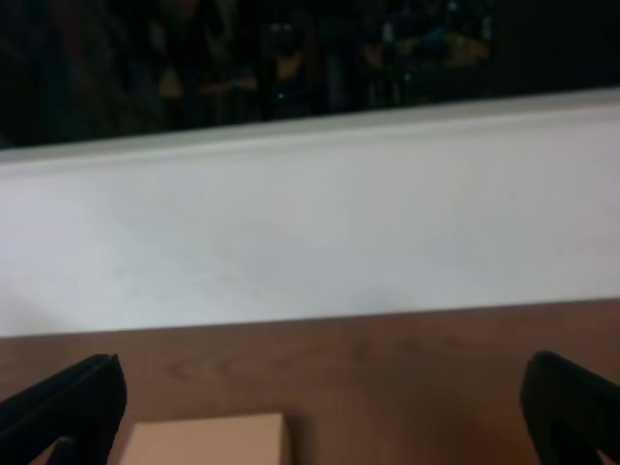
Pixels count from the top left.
Prompt: How far from the camera would you say pixel 119,54 is (mm)? A rough figure will do.
Response: 669 mm.

Prompt: Could you estimate how far pixel 84,195 is from the camera (mm)? A rough figure will do.
Response: 700 mm.

Prompt: Say whether pixel 545,402 is located less than 200 mm from the camera that shot this.
Response: Yes.

Prompt: distance camera pixel 142,208
In mm, please. A rough figure will do.
Response: 710 mm.

Prompt: Tell me the distance from the viewpoint to pixel 106,350. In mm, please. A rough figure will do.
Response: 829 mm.

Prompt: If I'm looking through this camera, how far away is pixel 319,357 (mm)? A rough figure will do.
Response: 748 mm.

Prompt: Distance of pixel 585,217 from the lens (mm)? A rough figure will do.
Response: 685 mm.

